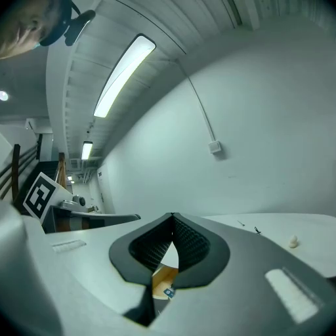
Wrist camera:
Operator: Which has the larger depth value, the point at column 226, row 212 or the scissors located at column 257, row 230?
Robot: point at column 226, row 212
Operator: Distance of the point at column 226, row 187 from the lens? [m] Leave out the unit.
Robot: 0.710
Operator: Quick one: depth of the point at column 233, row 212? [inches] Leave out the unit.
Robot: 26.5
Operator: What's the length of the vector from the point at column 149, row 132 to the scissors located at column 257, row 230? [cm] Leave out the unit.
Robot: 144.0
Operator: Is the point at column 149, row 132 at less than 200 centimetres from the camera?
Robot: yep
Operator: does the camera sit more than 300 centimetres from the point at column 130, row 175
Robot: nope
